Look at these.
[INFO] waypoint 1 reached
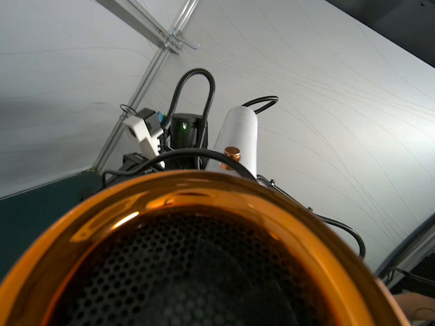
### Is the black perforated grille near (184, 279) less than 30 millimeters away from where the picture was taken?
No.

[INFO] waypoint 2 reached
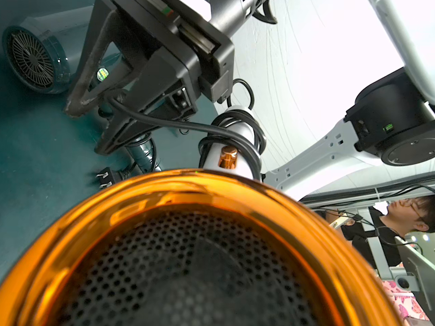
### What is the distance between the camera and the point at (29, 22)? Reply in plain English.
The image puts the point at (29, 22) at a depth of 176 millimeters.

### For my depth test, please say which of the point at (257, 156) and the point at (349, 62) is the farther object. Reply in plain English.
For the point at (257, 156) versus the point at (349, 62), the deeper object is the point at (349, 62).

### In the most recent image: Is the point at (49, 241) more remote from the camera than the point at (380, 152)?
No.

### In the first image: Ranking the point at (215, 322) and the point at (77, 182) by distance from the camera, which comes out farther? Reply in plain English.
From the camera's viewpoint, the farther of the point at (215, 322) and the point at (77, 182) is the point at (77, 182).

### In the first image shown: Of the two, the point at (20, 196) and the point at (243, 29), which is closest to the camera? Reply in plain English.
The point at (20, 196) and the point at (243, 29) differ in depth, and the closer of them is the point at (20, 196).

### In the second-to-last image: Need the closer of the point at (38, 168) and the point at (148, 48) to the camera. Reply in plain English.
Depth-wise, of the point at (38, 168) and the point at (148, 48), the nearer is the point at (38, 168).

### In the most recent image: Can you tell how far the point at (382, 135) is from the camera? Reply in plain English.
In camera coordinates, the point at (382, 135) has a depth of 323 millimeters.

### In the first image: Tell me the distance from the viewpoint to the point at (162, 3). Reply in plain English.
The point at (162, 3) appears at a camera distance of 637 millimeters.

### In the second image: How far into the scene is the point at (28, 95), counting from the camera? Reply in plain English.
From the lens, the point at (28, 95) is about 219 millimeters away.

